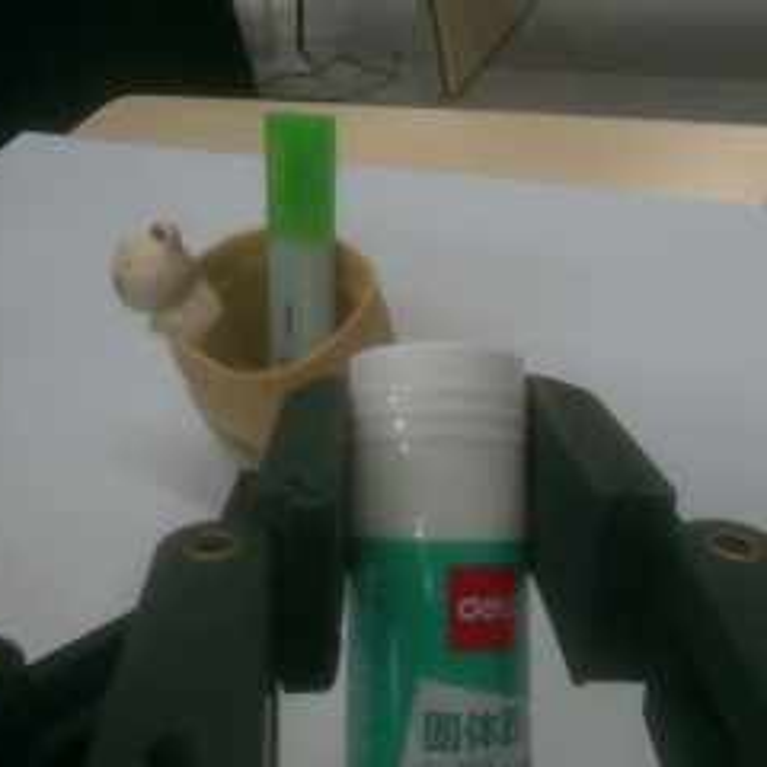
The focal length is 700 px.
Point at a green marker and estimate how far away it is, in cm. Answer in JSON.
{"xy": [298, 241], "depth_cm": 21.0}
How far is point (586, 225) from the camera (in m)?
0.331
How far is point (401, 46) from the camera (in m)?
2.032
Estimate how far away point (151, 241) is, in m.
0.213
